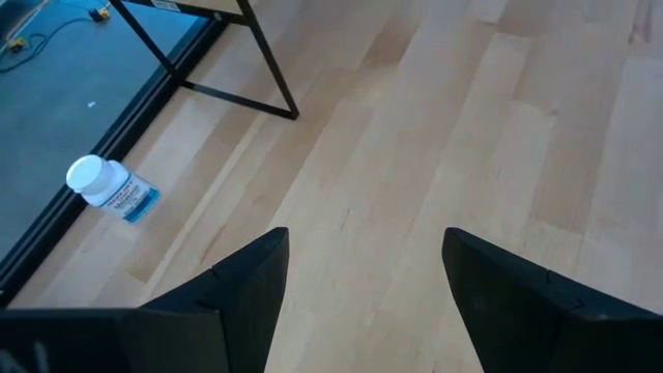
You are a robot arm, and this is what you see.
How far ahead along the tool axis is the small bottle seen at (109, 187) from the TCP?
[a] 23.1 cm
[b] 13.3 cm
[a] 23.1 cm
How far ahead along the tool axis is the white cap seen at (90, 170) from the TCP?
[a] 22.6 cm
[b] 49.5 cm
[a] 22.6 cm
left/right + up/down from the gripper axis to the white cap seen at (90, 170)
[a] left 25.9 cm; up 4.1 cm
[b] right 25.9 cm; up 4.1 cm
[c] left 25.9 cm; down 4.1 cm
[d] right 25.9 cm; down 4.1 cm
[c] left 25.9 cm; down 4.1 cm
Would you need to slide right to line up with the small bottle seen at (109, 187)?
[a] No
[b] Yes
[a] No
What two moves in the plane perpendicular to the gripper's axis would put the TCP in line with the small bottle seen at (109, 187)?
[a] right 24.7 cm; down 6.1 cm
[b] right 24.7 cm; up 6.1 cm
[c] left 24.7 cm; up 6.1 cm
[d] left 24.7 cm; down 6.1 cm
[d] left 24.7 cm; down 6.1 cm
